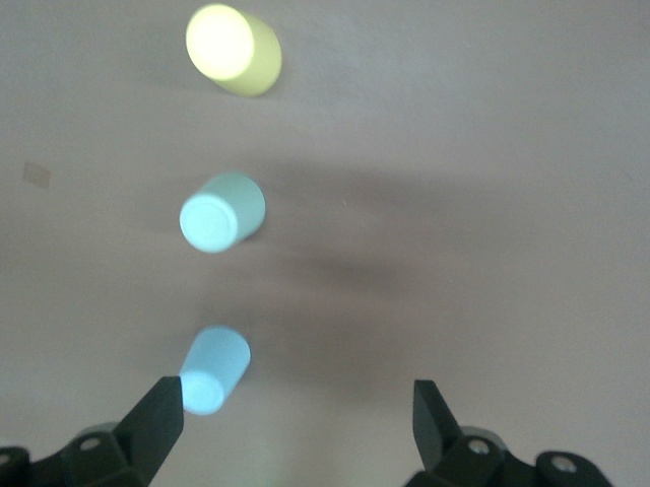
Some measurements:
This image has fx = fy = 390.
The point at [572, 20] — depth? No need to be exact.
37 cm

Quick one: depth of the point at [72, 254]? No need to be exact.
48 cm

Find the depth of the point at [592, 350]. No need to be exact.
48 cm

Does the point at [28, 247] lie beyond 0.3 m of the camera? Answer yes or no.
Yes

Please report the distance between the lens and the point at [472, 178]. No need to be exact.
42 cm

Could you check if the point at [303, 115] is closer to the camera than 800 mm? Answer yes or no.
Yes

